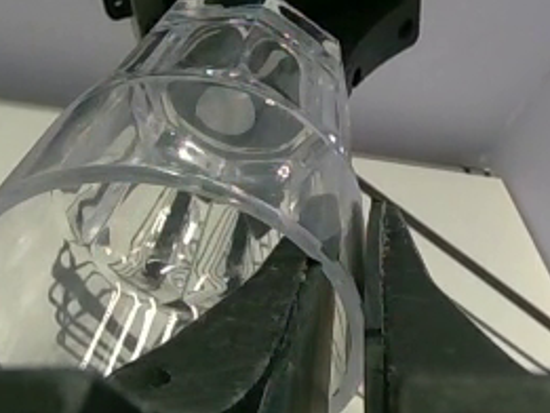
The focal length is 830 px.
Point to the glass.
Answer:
(175, 169)

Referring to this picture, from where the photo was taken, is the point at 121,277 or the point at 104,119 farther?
the point at 121,277

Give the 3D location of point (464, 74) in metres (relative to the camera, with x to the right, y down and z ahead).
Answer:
(0.208, -0.144, 0.885)

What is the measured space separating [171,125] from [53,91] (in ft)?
2.293

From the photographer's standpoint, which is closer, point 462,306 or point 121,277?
point 121,277

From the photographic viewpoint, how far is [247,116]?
133 mm

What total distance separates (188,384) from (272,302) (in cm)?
2.5

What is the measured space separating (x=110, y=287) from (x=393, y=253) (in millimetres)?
59

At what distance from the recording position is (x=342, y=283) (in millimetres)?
118

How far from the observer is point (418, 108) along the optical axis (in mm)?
908

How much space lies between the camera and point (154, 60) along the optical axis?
0.468ft

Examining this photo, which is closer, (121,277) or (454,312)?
(454,312)

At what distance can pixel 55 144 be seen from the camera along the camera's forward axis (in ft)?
0.424

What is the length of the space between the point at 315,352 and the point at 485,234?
80.6 centimetres

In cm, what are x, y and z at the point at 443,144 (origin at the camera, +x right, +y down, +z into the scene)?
(19.9, -7.3, 96.2)

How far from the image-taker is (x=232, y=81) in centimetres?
13.7

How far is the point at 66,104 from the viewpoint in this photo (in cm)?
80.7

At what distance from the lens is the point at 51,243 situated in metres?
0.148
